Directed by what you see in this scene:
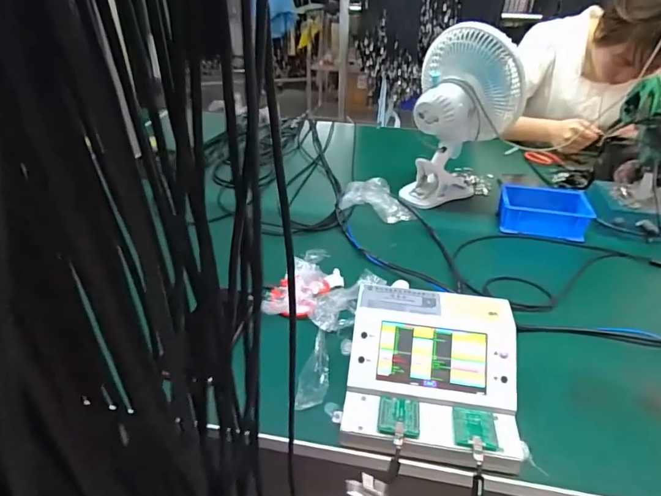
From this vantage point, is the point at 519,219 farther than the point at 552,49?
No

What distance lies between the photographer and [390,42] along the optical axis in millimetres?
1638

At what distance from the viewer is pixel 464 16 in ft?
5.12

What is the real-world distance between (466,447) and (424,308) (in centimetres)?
14.4

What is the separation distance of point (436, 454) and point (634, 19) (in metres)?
0.95

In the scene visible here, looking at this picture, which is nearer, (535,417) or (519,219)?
(535,417)

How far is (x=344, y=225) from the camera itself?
2.559 ft

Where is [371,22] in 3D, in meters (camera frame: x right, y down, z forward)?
(0.153, -0.836, 1.612)

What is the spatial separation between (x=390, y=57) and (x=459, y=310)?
1.42m

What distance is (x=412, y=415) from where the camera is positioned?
1.401 feet

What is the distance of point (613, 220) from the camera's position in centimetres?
77.4

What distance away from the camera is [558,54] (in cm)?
109.6

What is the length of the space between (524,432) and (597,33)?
93.3cm

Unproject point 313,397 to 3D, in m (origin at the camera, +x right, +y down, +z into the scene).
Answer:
(-0.018, 0.164, 0.478)

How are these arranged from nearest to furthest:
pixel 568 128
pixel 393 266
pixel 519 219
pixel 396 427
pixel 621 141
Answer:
pixel 396 427, pixel 393 266, pixel 519 219, pixel 621 141, pixel 568 128

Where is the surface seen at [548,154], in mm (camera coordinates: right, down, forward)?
(522, -225, 1041)

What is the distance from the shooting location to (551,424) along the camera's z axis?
1.571 ft

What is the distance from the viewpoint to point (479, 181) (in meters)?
0.95

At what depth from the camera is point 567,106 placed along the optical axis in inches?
44.87

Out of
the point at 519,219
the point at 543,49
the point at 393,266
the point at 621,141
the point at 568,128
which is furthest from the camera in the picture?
the point at 543,49

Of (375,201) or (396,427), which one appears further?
(375,201)

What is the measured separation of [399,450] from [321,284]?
27.3 cm

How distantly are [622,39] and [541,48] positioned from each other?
0.22 meters
